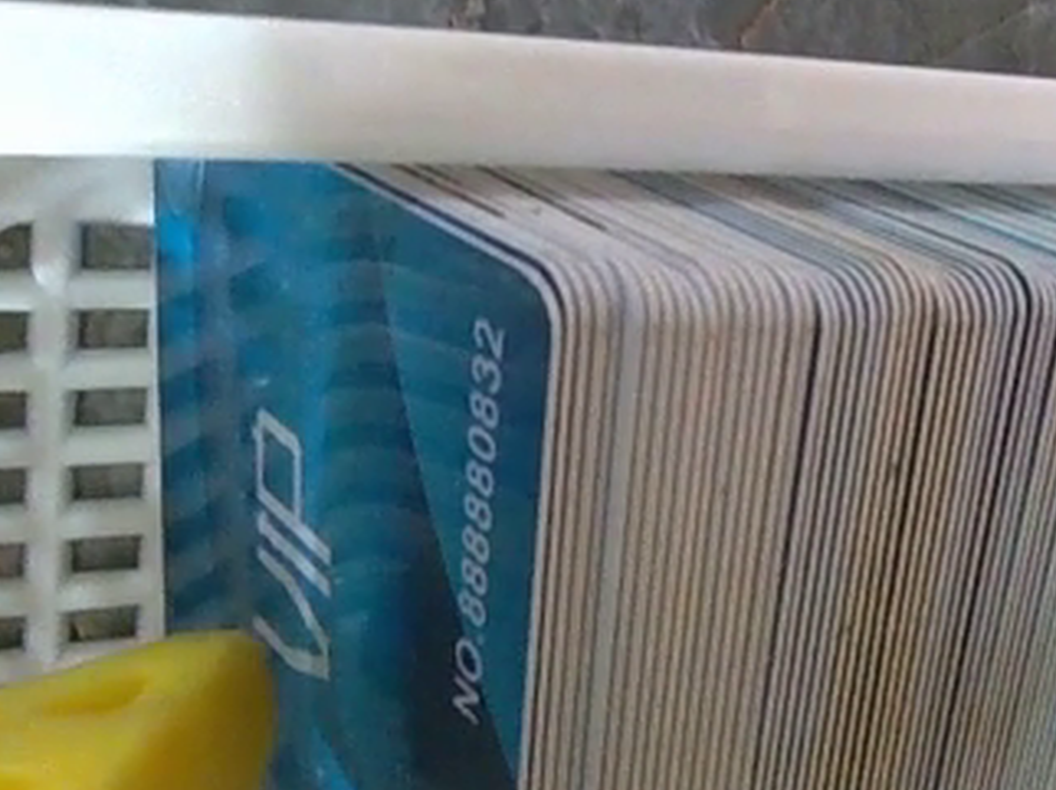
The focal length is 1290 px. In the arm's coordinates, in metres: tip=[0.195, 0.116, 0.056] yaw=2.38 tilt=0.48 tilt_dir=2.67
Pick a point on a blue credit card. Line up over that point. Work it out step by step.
Blue credit card: at (355, 345)
Going straight down, the gripper lands at: (690, 694)
Offset right in the image ≈ -0.021 m
Offset up in the image ≈ 0.030 m
Image right, in the arm's axes = (cos(yaw), sin(yaw)) = (cos(2.38), sin(2.38)) = (-0.724, 0.690)
Image up, in the arm's axes = (-sin(yaw), cos(yaw)) = (-0.690, -0.724)
Move = offset right × image right + offset up × image up = -0.021 × (-0.724, 0.690) + 0.030 × (-0.690, -0.724) = (-0.005, -0.036) m
Target = tip + move = (0.195, 0.116) + (-0.005, -0.036) = (0.190, 0.080) m
Length of the move = √((-0.005)² + (-0.036)²) = 0.036 m
Lined up to begin with (within 0.02 m)? 0.036 ≥ 0.02, so no
